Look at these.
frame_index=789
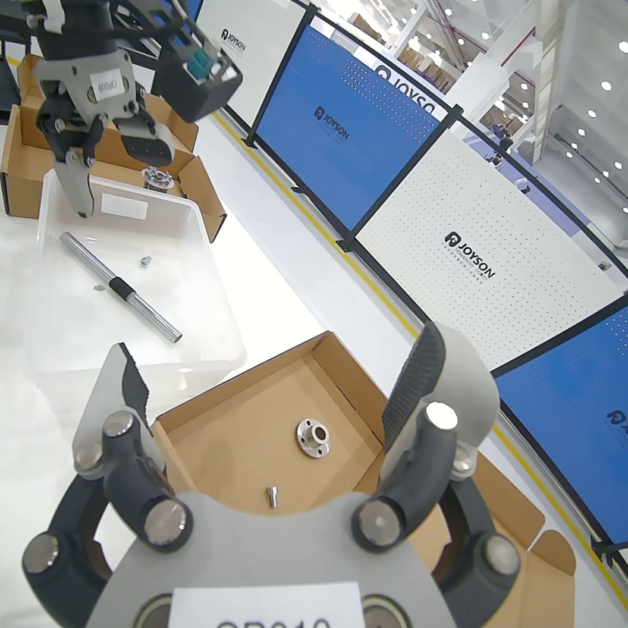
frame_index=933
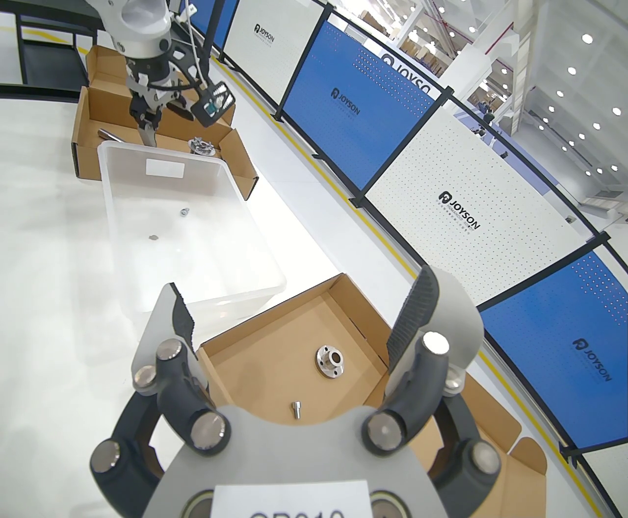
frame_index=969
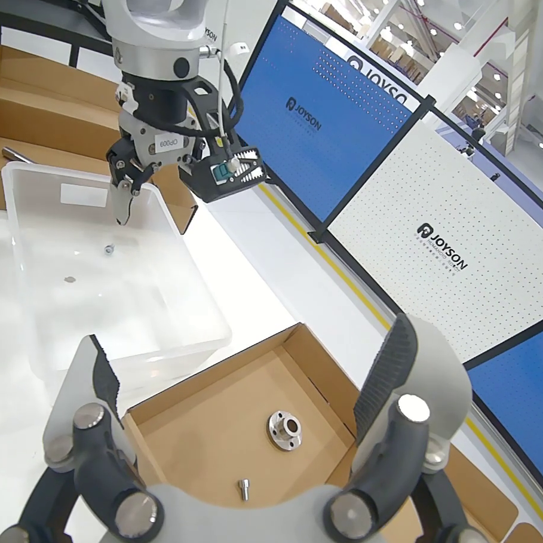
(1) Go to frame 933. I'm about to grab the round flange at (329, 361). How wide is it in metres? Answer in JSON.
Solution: {"result_m": 0.045}
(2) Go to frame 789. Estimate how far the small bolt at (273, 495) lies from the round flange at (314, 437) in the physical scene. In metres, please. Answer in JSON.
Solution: {"result_m": 0.087}
